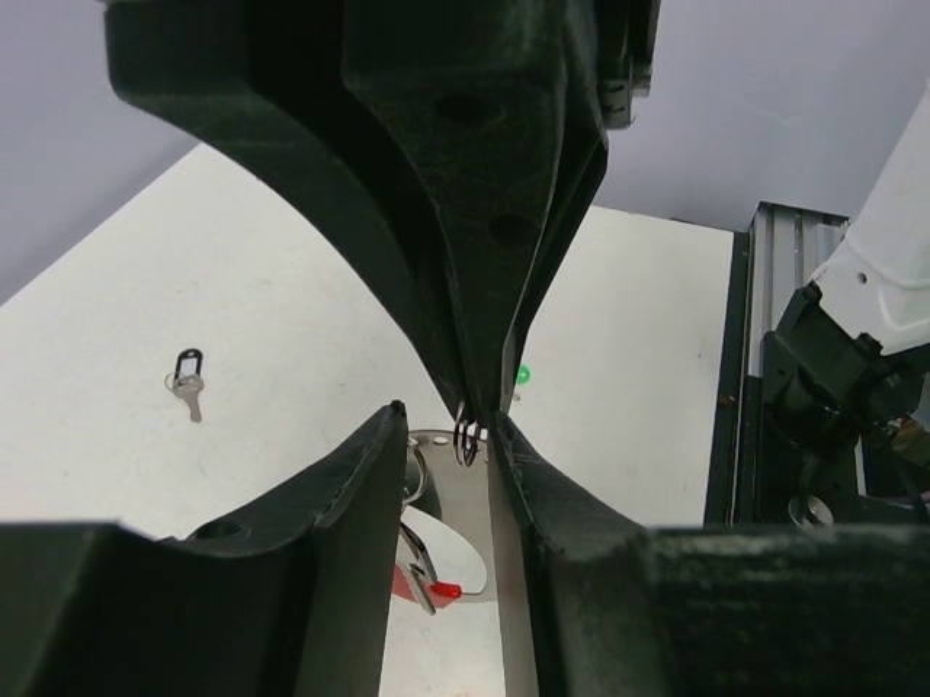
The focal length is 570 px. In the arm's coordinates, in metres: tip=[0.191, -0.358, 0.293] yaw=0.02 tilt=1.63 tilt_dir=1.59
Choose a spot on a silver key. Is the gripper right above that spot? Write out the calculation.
Silver key: at (189, 385)
Going straight down, the gripper lands at: (442, 420)
Gap right in the image ≈ -0.248 m
Gap up in the image ≈ 0.232 m
Image right, in the arm's axes = (cos(yaw), sin(yaw)) = (cos(0.02), sin(0.02)) = (1.000, 0.020)
Image up, in the arm's axes = (-sin(yaw), cos(yaw)) = (-0.020, 1.000)
Move = gap right * image right + gap up * image up = -0.248 * (1.000, 0.020) + 0.232 * (-0.020, 1.000) = (-0.253, 0.227) m
Target = tip + move = (0.191, -0.358) + (-0.253, 0.227) = (-0.062, -0.131) m
Length of the move = sqrt((-0.253)^2 + 0.227^2) = 0.340 m
Lined up (within 0.02 m)? 0.340 >= 0.02, so no
